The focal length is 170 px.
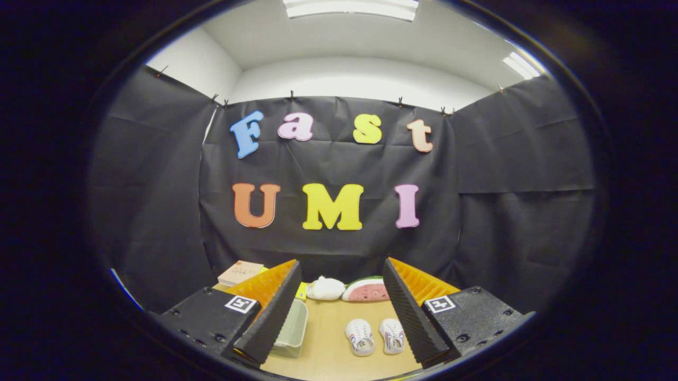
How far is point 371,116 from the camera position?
95.5 cm

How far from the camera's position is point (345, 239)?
0.907 meters

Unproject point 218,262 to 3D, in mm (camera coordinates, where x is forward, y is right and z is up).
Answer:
(829, -853, -527)

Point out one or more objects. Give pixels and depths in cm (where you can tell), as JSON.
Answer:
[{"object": "watermelon-slice toy", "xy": [366, 289], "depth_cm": 65.3}, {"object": "translucent storage box", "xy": [291, 328]}, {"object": "tan cardboard carton", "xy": [241, 272], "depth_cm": 60.1}]

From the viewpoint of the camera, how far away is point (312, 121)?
0.941m

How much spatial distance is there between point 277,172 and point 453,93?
5.392 feet

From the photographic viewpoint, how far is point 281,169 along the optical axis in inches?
36.06

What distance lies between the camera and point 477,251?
2.485 feet

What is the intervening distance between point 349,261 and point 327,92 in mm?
1240

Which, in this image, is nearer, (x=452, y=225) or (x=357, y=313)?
(x=357, y=313)

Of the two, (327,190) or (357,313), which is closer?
(357,313)

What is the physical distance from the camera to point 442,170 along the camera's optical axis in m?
0.977

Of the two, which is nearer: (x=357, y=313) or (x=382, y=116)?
(x=357, y=313)

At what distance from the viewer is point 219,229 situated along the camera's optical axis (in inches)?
33.08

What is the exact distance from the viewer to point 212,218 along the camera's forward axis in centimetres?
83.3

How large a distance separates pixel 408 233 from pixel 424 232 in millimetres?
113

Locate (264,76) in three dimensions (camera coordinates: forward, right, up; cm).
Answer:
(95.1, -65.9, 112.2)

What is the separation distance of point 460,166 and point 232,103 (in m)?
1.743
